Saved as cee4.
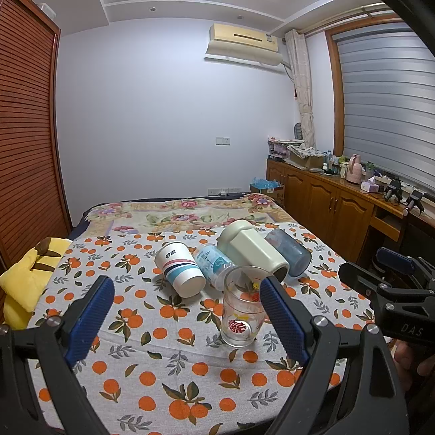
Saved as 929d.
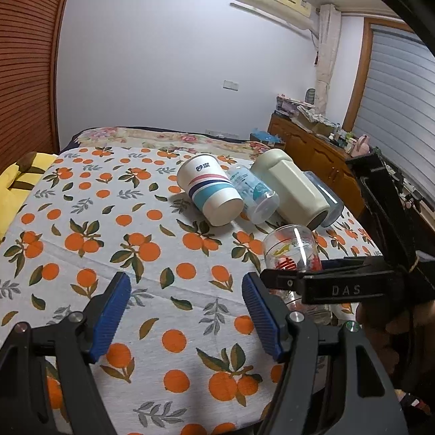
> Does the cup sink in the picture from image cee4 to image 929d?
No.
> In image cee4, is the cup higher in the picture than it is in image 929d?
No.
